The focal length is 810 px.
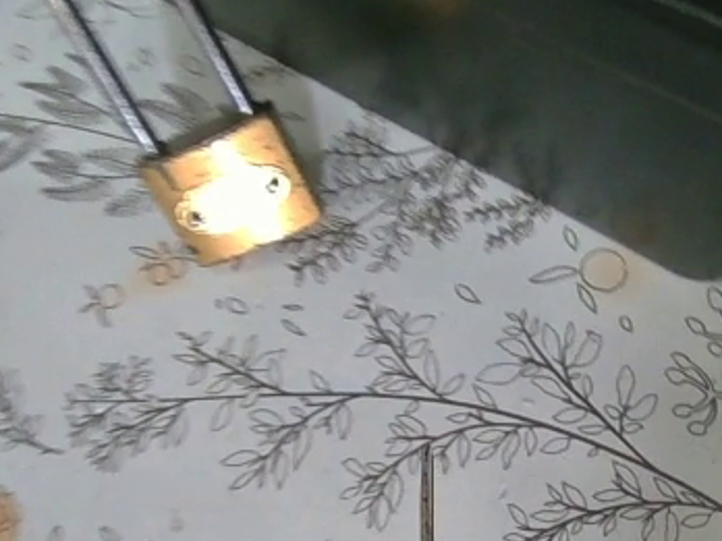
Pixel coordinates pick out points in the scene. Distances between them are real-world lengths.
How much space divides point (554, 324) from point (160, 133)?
0.334 feet

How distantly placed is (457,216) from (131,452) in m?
0.086

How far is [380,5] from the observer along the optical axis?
0.413ft

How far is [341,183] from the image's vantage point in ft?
0.591

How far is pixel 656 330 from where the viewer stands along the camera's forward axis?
15.4 centimetres

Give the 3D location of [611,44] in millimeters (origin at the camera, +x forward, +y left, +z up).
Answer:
(92, -28, 26)

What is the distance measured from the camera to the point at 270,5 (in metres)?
0.158

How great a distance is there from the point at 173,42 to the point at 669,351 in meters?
0.135

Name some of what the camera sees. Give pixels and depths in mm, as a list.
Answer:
- padlock (231, 191): 164 mm
- key (426, 529): 155 mm

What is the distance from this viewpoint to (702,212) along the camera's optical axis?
0.124 metres

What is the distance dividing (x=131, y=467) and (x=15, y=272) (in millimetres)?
56

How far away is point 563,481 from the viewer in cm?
15.1

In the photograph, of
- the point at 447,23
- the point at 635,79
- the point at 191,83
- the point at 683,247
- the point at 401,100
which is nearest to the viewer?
the point at 635,79

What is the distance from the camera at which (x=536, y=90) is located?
119mm

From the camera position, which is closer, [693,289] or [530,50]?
[530,50]

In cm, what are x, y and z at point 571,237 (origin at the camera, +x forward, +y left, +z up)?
(16.4, -4.3, 0.7)

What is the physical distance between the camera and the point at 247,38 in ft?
0.624

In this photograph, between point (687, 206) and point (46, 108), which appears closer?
point (687, 206)
